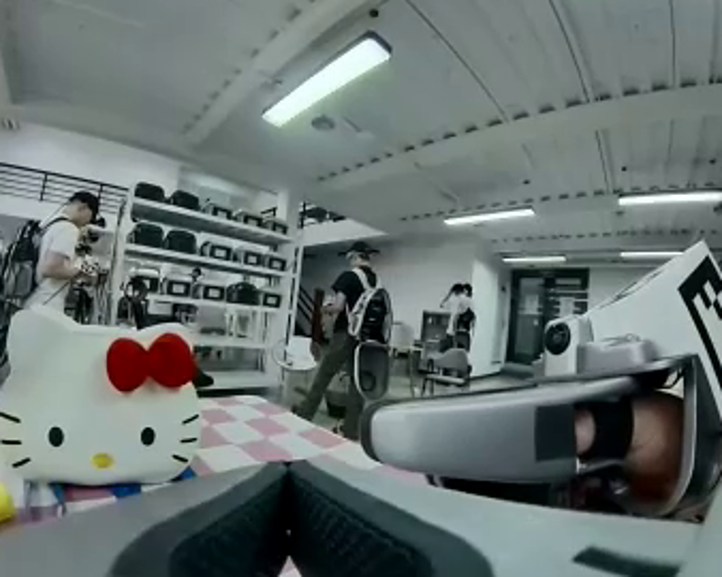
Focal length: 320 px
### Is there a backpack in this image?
yes

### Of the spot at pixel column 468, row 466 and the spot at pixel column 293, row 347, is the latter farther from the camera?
yes

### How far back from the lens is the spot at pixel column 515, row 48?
6.6 ft

